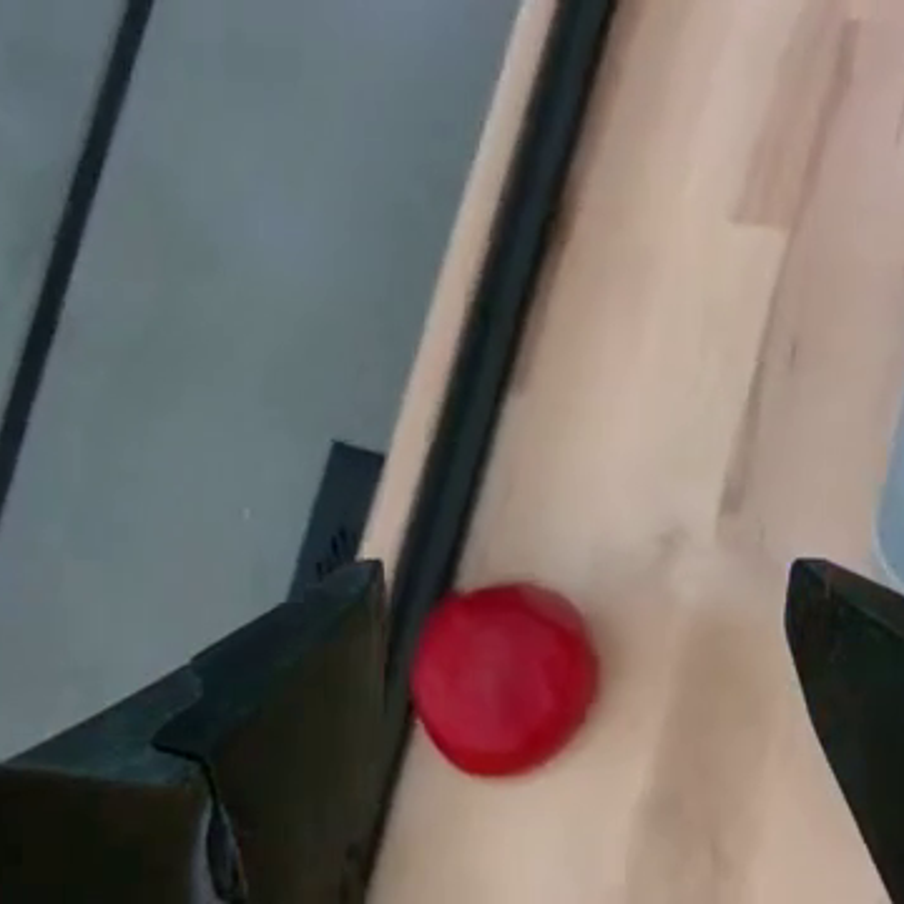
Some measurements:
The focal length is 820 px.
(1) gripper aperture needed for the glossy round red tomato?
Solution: 2.5 inches.
